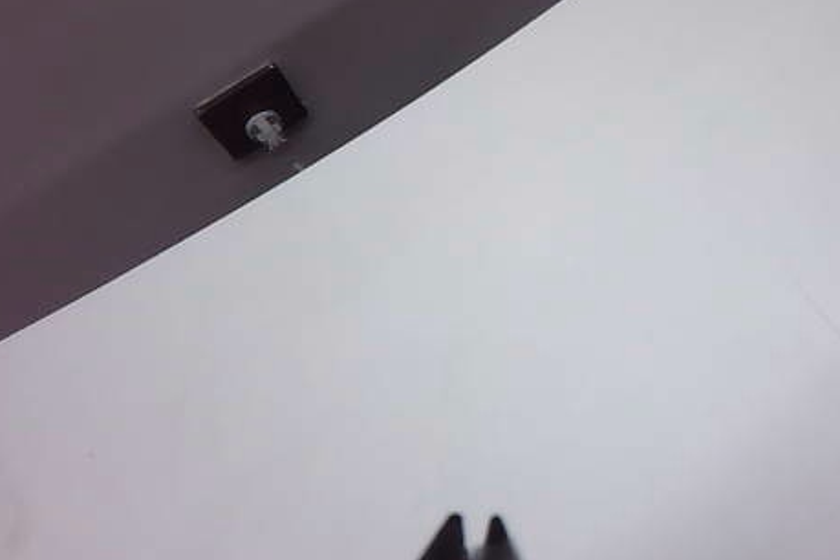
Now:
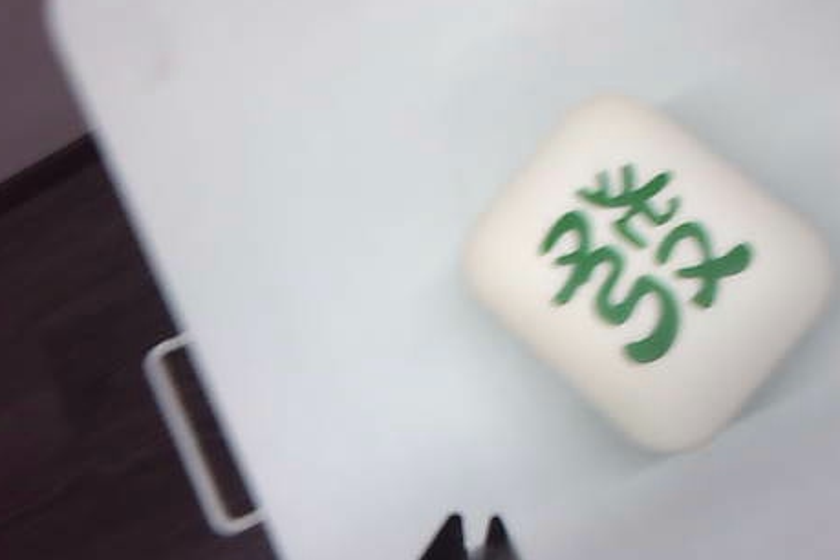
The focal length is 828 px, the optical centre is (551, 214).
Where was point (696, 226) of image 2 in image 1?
out of view
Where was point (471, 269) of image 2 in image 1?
out of view
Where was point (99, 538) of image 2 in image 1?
out of view
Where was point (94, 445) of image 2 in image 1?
out of view
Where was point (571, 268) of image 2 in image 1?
out of view
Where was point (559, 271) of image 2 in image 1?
out of view
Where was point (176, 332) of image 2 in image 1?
out of view
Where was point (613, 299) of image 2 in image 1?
out of view
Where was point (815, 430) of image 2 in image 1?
out of view
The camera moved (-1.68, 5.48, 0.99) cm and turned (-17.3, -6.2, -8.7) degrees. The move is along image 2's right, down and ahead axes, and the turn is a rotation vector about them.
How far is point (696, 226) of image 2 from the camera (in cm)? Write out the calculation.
Same point in image 1: out of view, so can't triangulate
Depth by eye ≈ 24.3 cm
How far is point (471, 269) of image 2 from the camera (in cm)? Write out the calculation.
Same point in image 1: out of view, so can't triangulate
Depth by eye ≈ 26.2 cm
